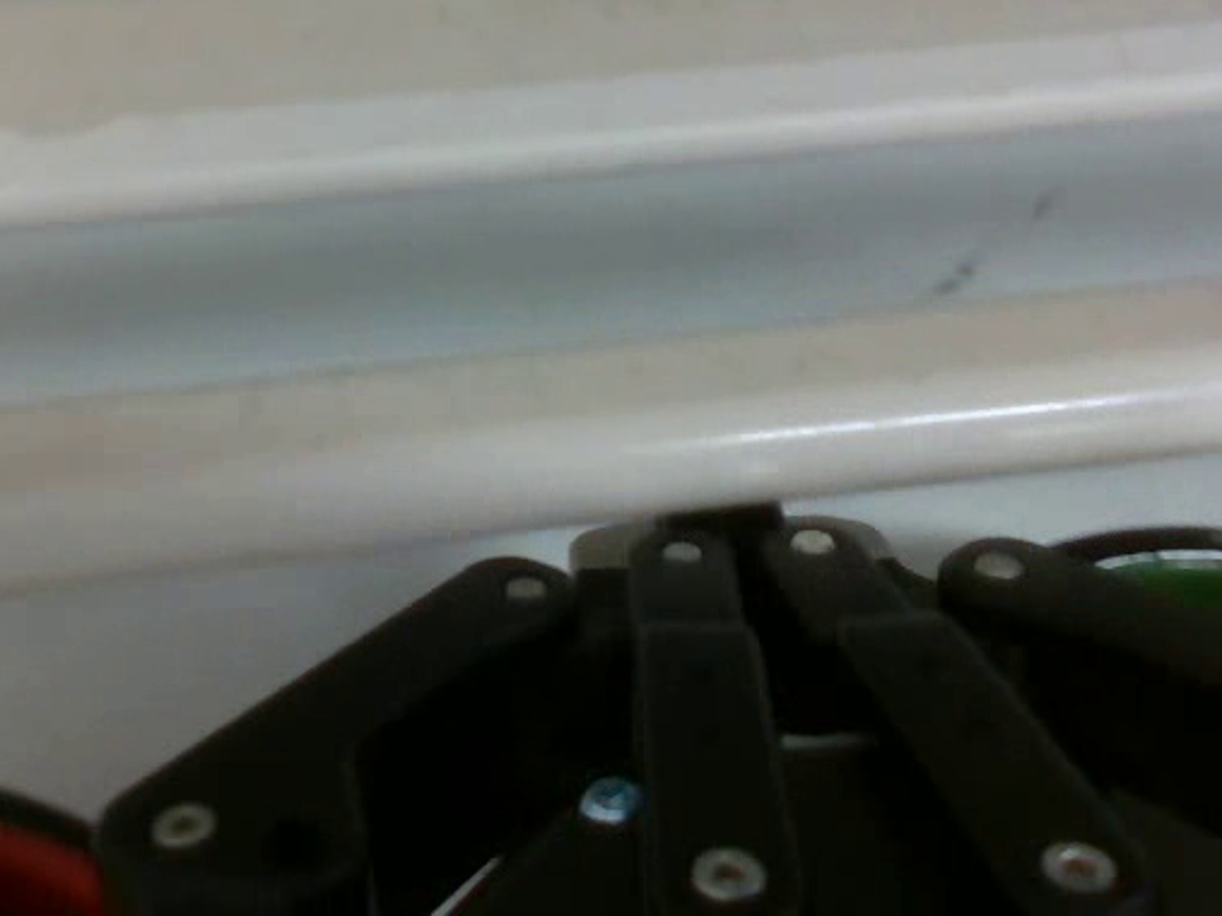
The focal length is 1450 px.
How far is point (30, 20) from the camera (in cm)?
14.8
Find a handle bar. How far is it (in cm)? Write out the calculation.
Pixel: (406, 471)
Edge pixels: (441, 366), (460, 533)
Size in the image = sqrt((460 - 441)^2 + (533 - 366)^2) = 168 px
Real size ≈ 2.0 cm
Depth = focal length * real size / size in the image = 1450 * 2.0 / 168 = 17.3 cm
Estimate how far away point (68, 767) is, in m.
0.278
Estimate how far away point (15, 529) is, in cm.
16.1
